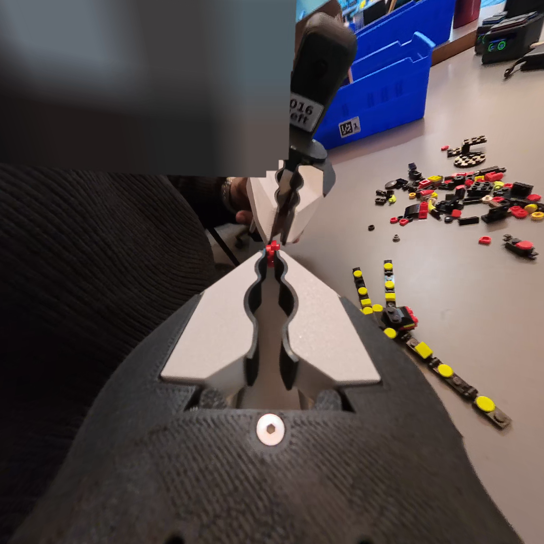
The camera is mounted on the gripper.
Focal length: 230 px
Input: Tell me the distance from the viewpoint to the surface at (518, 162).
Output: 26.4 cm
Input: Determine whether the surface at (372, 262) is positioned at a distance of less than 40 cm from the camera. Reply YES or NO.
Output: YES
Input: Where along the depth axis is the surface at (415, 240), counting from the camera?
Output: 24.9 cm
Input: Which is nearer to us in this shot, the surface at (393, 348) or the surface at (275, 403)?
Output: the surface at (393, 348)
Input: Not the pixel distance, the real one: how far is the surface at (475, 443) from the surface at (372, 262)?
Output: 16.3 cm
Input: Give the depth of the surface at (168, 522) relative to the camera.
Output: 3.8 cm
